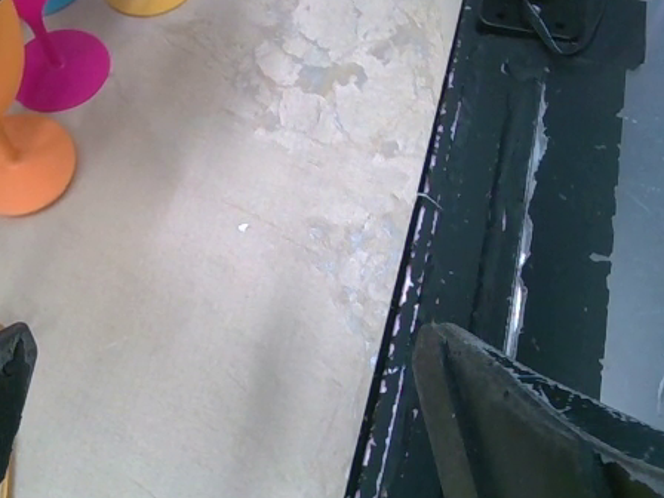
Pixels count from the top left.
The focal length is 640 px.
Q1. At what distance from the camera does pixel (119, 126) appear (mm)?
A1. The camera is 417 mm from pixel (119, 126).

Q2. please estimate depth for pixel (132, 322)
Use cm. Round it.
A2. I'd estimate 36 cm.

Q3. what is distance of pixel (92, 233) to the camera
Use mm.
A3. That's 383 mm.

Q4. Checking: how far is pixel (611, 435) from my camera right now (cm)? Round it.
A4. The camera is 9 cm from pixel (611, 435).

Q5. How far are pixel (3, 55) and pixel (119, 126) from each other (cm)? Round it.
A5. Best guess: 15 cm.

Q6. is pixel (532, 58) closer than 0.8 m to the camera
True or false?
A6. true

